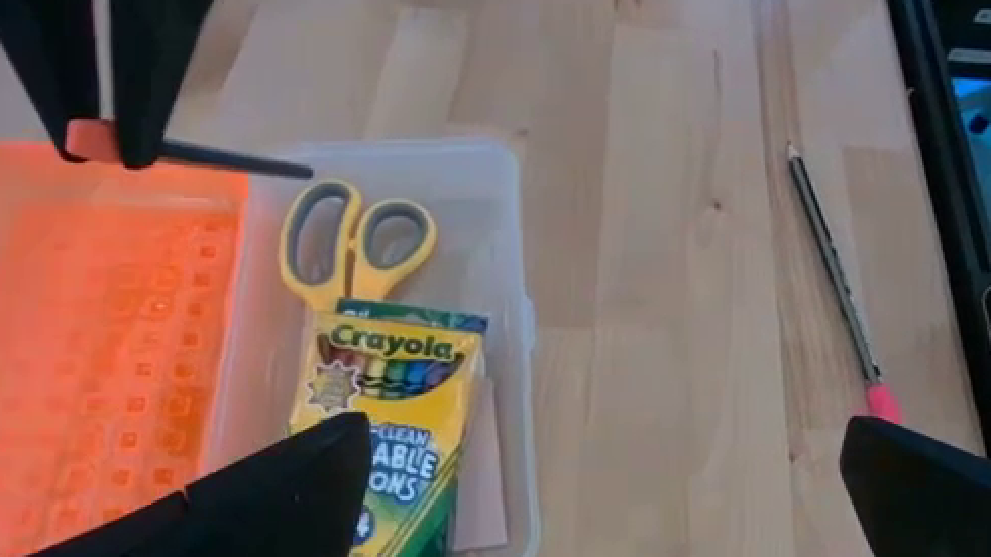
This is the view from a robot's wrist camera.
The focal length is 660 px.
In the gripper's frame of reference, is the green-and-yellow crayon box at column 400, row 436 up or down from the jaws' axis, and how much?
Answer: Down 6.8 centimeters.
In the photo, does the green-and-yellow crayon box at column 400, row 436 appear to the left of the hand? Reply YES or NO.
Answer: YES.
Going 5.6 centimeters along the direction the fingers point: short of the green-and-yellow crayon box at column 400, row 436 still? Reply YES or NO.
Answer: YES.
